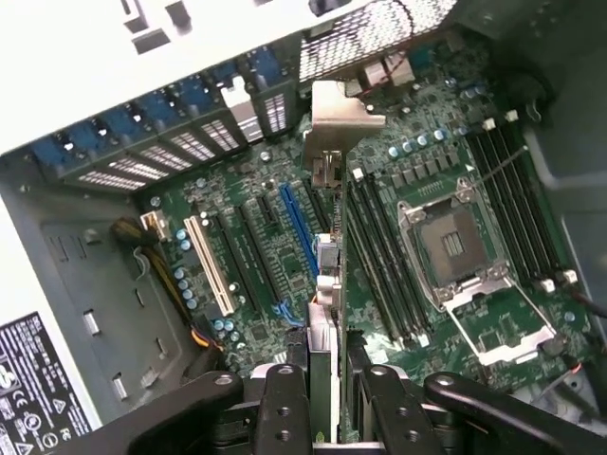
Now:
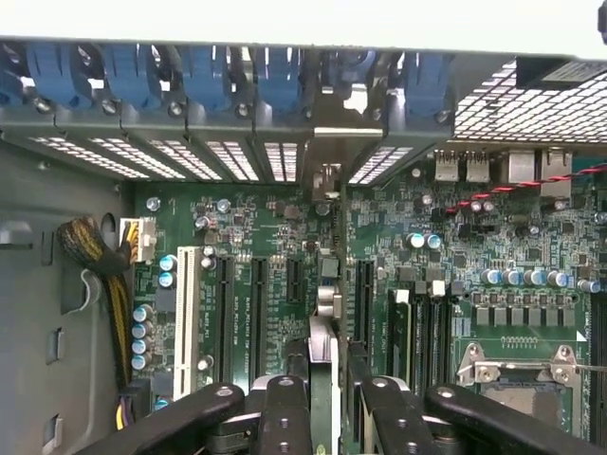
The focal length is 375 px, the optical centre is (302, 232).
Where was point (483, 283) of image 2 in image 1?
[390, 159]
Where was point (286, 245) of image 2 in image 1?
[252, 191]
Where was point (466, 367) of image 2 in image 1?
[401, 219]
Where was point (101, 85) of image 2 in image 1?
[105, 132]
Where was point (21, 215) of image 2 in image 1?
[88, 226]
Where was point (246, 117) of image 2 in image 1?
[185, 116]
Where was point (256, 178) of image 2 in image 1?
[213, 154]
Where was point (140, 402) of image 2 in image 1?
[205, 328]
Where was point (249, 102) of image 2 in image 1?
[183, 108]
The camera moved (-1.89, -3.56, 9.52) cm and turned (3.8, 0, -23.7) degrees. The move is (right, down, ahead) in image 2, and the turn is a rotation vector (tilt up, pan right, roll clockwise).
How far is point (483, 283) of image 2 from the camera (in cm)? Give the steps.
In image 1: (390, 159)
Lens distortion: small
Without the rotation = (390, 159) rotated by (-3.8, 0, 23.7) degrees = (406, 225)
Disparity in x = 406 - 483 = -77 px
Pixels from centre = 406 - 302 = 104 px
Depth = (focal length * move right - pixels from centre * move ahead) / disparity = (375 * (-1.89) - 104 * 9.52) / (-77) = (-708.75 - 990.08) / (-77) = -1698.83 / (-77) = 22.1 cm
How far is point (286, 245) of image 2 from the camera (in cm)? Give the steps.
In image 1: (252, 191)
Lens distortion: small
Without the rotation = (252, 191) rotated by (-3.8, 0, 23.7) degrees = (268, 199)
Disparity in y = 199 - 245 = -46 px
Pixels from centre = 199 - 232 = -33 px
Depth = (focal length * move down - pixels from centre * move ahead) / disparity = (375 * (-3.56) - (-33) * 9.52) / (-46) = (-1335 - (-314.16)) / (-46) = -1020.84 / (-46) = 22.2 cm
